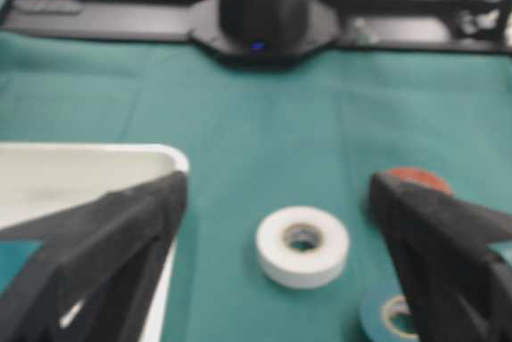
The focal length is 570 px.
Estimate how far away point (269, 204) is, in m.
0.541
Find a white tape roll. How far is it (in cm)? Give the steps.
Position in the image: (301, 242)
Endpoints: (257, 248), (348, 248)
Span in pixels = 348 - 257 = 91 px
Physical span ~ 7.6 cm
Distance = focal length * physical span / span in pixels = 570 * 7.6 / 91 = 47.6 cm
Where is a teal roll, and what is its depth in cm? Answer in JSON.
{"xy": [385, 316], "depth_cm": 42.1}
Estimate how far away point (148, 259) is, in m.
0.139
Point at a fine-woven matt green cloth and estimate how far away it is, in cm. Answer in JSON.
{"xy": [298, 136], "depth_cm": 63.0}
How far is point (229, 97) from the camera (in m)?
0.687
